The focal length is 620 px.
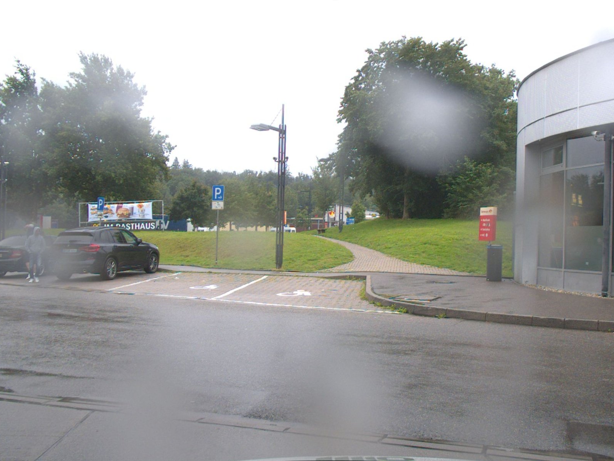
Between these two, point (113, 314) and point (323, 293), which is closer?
point (113, 314)

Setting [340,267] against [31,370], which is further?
[340,267]

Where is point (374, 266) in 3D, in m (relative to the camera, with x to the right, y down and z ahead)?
(2.44, 1.25, 22.34)

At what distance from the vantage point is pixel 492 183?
44.4 metres

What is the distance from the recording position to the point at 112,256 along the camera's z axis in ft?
68.0

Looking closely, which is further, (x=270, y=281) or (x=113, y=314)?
(x=270, y=281)

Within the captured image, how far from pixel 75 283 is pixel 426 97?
93.6 feet

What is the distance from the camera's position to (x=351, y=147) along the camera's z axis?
4418 cm

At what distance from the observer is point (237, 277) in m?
20.4

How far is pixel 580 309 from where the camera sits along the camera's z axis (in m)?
10.9

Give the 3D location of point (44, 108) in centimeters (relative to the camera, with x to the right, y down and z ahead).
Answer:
(-2272, -1004, 5460)

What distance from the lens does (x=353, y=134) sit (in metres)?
44.0

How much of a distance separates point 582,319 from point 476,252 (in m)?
18.3

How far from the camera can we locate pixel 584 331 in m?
9.51

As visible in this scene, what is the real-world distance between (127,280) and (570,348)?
1545 centimetres

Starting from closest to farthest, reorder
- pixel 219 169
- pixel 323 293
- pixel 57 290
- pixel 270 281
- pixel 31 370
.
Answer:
pixel 31 370 → pixel 323 293 → pixel 57 290 → pixel 270 281 → pixel 219 169

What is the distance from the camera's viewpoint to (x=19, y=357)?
7547mm

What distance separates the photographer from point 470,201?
40.8 m

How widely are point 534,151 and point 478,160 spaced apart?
2699 cm

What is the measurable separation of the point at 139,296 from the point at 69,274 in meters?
6.11

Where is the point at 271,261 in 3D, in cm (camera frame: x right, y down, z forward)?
(-145, 120, 2521)

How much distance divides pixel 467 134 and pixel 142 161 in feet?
89.1

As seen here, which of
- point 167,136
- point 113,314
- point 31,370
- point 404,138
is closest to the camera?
point 31,370
